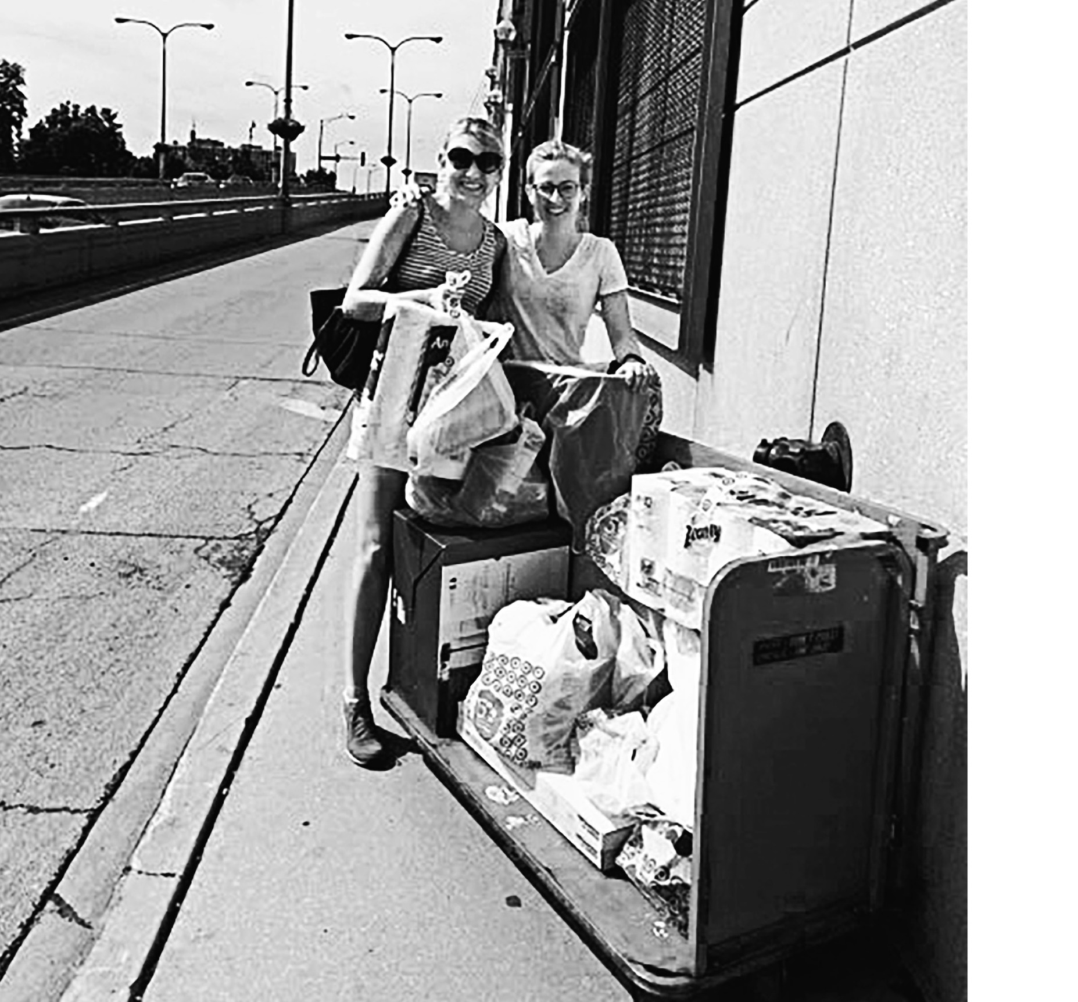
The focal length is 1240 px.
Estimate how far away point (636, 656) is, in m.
3.223
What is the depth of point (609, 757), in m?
3.029
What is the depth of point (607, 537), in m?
3.289
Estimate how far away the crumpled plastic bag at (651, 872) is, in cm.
266.2
